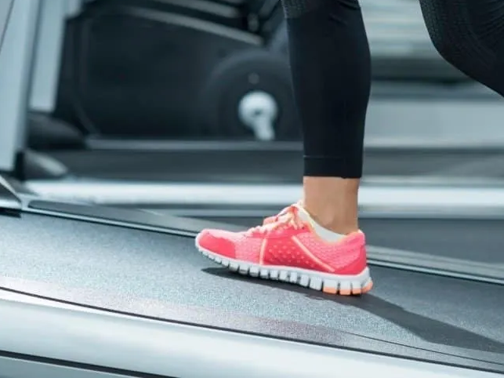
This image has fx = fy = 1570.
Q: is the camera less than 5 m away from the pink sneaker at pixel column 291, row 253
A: Yes.
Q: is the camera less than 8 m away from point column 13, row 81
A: Yes.
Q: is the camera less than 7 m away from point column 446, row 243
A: Yes.
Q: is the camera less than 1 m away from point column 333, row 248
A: No.
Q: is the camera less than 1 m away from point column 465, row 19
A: No.
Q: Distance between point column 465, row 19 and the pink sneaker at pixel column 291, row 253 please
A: 0.45 m.
